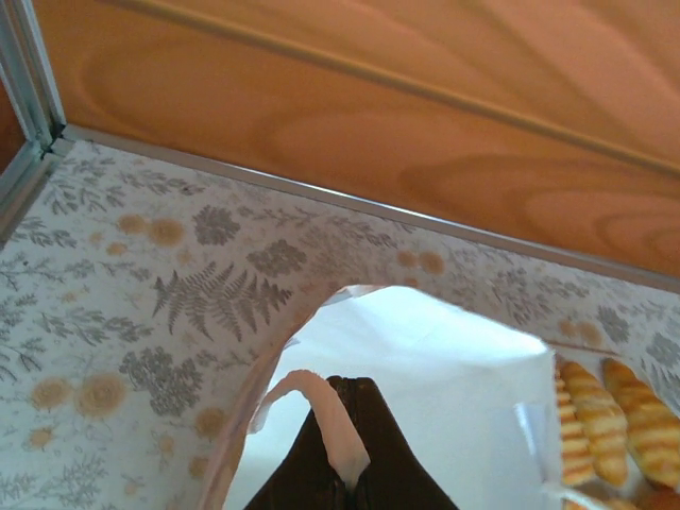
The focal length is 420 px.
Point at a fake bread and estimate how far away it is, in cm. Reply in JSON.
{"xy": [598, 411], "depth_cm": 48.1}
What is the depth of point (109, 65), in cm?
49.6
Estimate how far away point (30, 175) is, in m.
0.498
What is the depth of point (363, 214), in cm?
61.0
